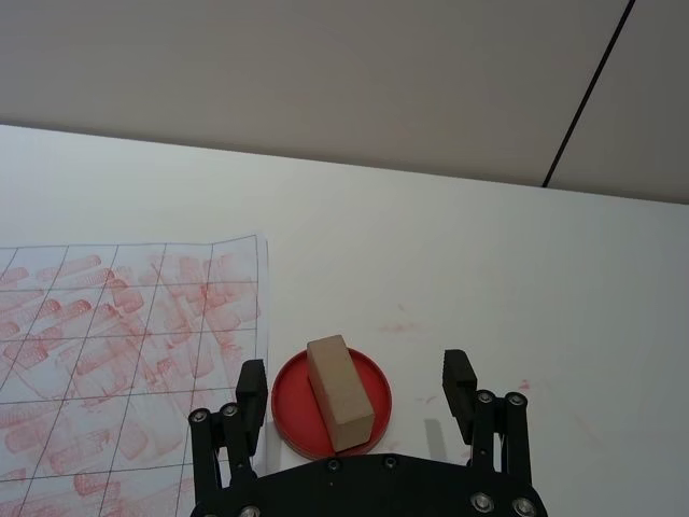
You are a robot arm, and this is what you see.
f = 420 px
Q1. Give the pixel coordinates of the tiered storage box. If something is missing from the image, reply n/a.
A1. n/a

Q2. Taking depth into account, what's the distance between pixel (x=33, y=207) and pixel (x=259, y=346)?
A2. around 20.2cm

Q3. Let me know the depth of pixel (x=610, y=226).
A3. around 35.6cm

Q4. Work out how far the stamp is from the camera's viewpoint. If something is missing from the image, reply n/a.
A4. around 19.0cm

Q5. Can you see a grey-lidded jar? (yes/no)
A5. no

